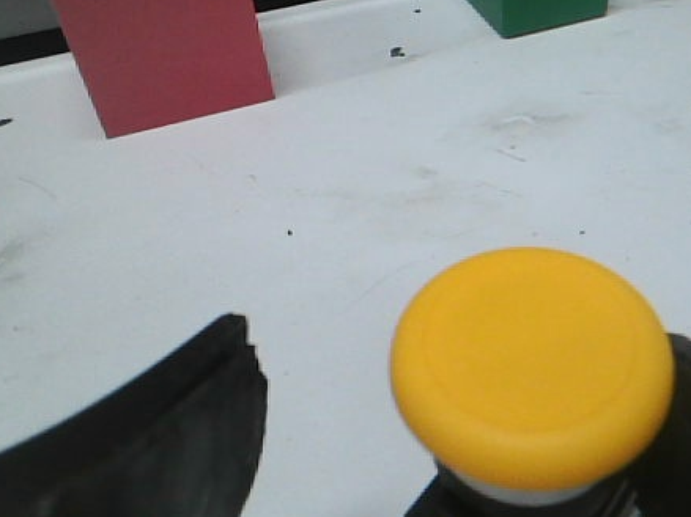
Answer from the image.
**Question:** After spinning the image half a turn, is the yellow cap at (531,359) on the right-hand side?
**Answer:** No

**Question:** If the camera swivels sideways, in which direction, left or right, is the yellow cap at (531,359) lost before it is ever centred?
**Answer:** Left

